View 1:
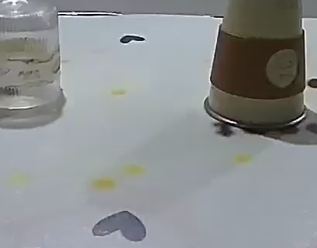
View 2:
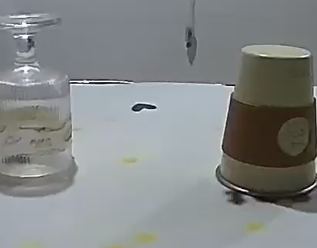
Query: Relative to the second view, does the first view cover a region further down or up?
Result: down
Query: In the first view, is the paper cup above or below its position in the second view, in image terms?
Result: above
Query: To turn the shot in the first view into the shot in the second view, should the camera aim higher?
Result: yes
